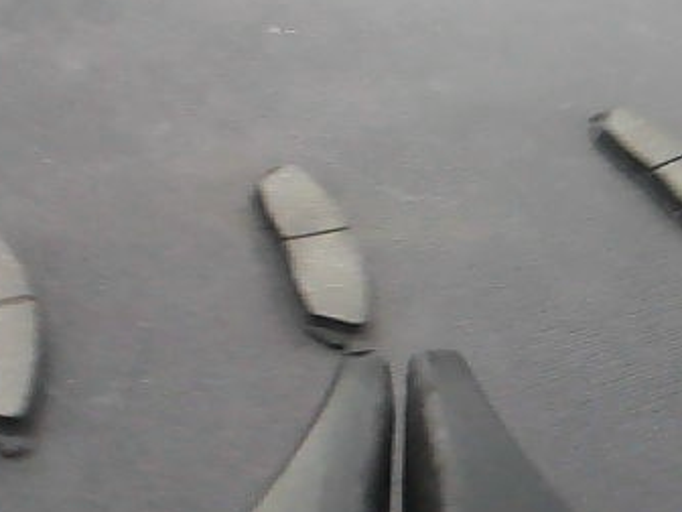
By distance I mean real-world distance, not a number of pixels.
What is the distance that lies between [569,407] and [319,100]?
0.734ft

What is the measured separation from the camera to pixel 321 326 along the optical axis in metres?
0.435

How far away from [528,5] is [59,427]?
43.1 centimetres

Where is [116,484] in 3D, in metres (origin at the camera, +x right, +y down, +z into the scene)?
(-0.081, 0.082, 0.377)

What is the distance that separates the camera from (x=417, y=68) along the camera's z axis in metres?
0.590

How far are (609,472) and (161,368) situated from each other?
18.7 centimetres

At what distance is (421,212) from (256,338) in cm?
11.8

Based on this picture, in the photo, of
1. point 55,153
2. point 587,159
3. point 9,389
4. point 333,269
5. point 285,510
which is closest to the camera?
point 285,510

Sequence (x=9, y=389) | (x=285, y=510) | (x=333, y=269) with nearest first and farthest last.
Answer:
(x=285, y=510) → (x=9, y=389) → (x=333, y=269)

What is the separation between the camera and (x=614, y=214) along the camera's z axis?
1.724ft

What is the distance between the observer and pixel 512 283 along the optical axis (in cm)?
47.7

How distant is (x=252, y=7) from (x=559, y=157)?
0.690 ft

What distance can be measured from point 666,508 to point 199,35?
35.8 cm

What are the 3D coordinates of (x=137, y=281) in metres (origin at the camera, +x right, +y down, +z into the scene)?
(-0.089, 0.011, 0.443)

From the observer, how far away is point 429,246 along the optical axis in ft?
1.594

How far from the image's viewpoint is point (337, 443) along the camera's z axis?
103 millimetres

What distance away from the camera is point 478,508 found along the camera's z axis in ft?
0.286

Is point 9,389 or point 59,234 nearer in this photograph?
point 9,389

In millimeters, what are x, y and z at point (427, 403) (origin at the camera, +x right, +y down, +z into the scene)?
(9, 16, 108)

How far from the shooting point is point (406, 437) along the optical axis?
0.365ft

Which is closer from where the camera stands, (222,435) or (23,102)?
(222,435)

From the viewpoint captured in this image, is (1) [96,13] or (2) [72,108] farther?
(1) [96,13]

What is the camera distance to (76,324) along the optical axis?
42.3cm
